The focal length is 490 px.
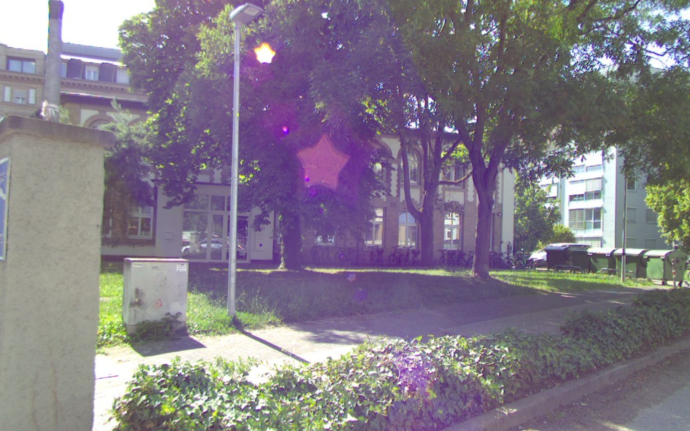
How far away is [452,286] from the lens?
13242mm

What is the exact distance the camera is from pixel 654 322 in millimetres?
6928

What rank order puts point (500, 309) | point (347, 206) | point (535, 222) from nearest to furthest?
point (500, 309) → point (347, 206) → point (535, 222)

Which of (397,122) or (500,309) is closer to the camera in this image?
(397,122)

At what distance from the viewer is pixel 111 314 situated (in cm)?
713

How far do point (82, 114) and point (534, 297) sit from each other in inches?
880

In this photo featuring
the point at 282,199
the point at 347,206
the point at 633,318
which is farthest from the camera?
the point at 347,206

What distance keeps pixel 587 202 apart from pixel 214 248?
44.3 metres

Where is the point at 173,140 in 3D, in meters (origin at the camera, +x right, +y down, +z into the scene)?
(-7.42, -3.14, 21.25)

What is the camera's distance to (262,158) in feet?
42.7

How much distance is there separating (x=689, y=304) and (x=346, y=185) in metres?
8.57

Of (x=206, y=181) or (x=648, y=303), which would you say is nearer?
(x=648, y=303)

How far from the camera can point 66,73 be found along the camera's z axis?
277 cm

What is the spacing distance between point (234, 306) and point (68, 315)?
7.98 feet

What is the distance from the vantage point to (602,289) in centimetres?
1516

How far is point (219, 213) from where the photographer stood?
24021 mm

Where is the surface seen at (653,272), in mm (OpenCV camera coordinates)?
(13060, 2317, 21388)

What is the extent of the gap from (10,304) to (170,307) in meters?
3.06

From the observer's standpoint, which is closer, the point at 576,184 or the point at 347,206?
the point at 347,206

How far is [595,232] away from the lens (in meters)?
53.7

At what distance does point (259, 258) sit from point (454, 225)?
12258 millimetres

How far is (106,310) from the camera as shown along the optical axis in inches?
300

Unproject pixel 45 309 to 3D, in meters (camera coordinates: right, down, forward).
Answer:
(-4.47, 1.35, 7.19)
